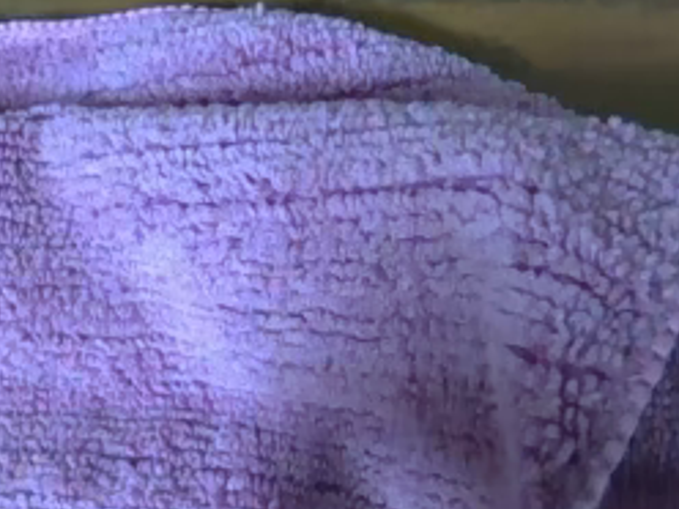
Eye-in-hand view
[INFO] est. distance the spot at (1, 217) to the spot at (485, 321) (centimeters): 7.9
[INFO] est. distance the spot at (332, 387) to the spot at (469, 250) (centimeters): 2.6
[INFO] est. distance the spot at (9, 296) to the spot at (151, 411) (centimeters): 3.1
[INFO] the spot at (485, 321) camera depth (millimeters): 111
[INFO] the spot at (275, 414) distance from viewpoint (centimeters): 12.4
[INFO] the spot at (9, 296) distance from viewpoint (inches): 5.5
